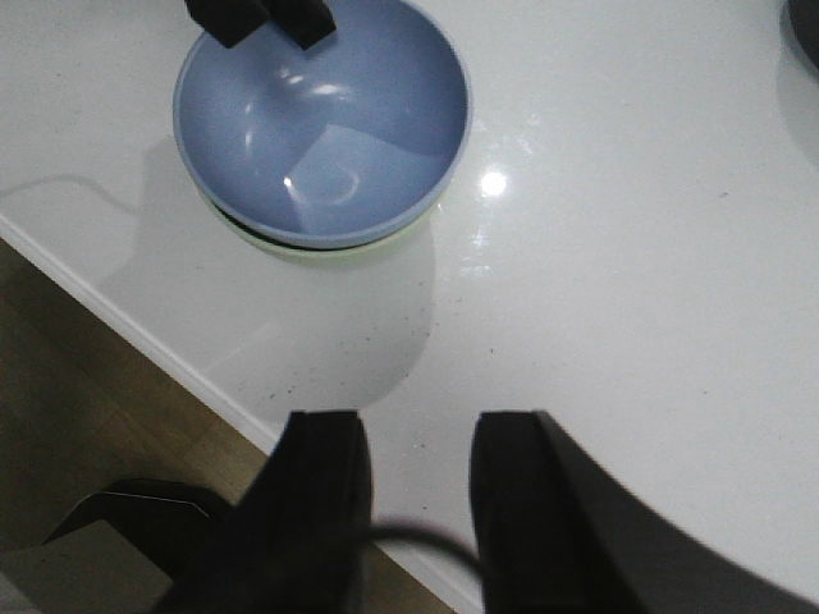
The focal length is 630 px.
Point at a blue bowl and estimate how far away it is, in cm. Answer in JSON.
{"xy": [325, 146], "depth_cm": 35.8}
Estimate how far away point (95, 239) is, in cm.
35.7
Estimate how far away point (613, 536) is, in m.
0.076
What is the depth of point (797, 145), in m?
0.386
